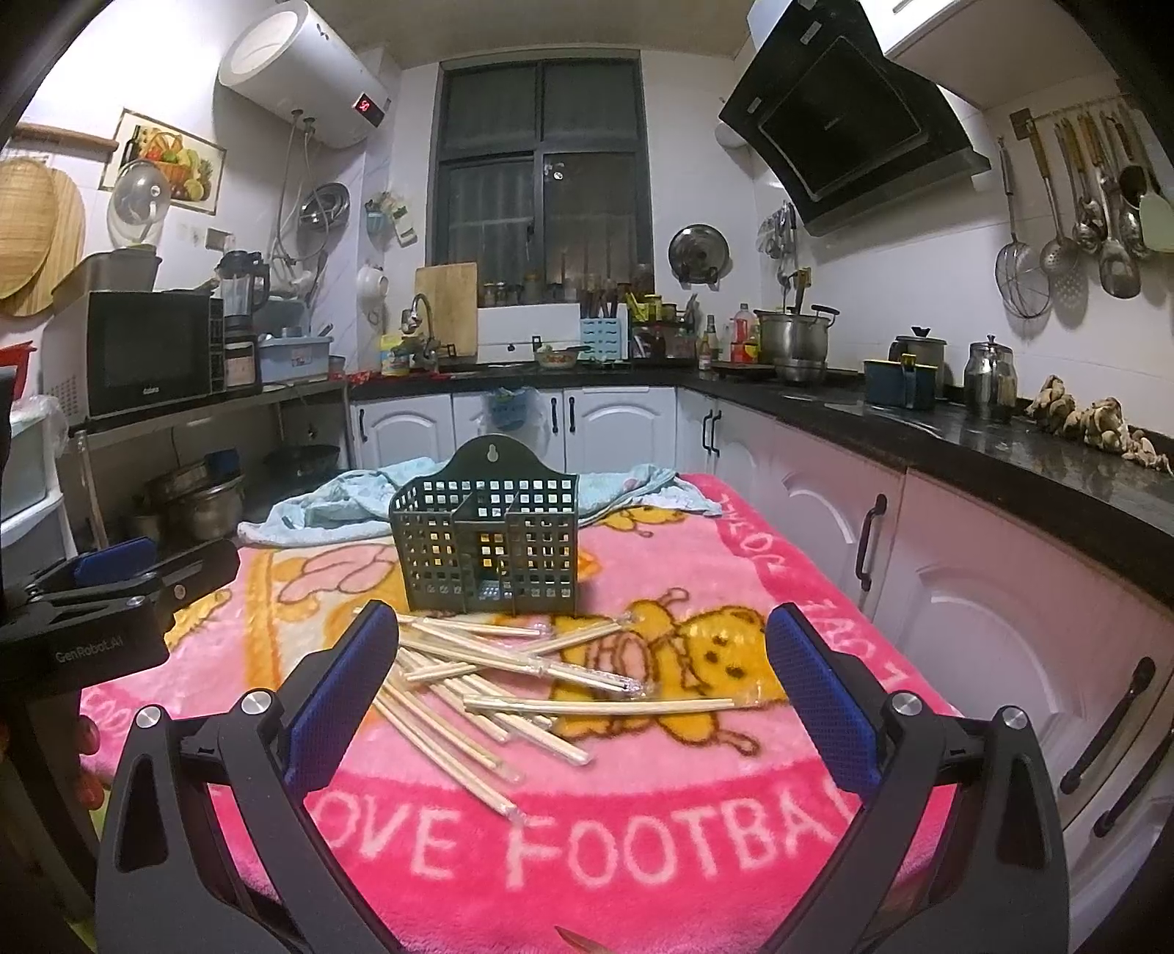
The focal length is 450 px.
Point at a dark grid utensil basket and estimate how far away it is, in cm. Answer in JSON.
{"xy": [486, 531], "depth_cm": 39.7}
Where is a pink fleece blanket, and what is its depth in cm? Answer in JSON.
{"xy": [695, 829], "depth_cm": 18.8}
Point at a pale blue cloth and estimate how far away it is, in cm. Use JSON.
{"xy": [348, 508], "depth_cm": 63.6}
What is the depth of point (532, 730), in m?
0.268
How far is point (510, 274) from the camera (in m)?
2.102
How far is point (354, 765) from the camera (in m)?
0.224
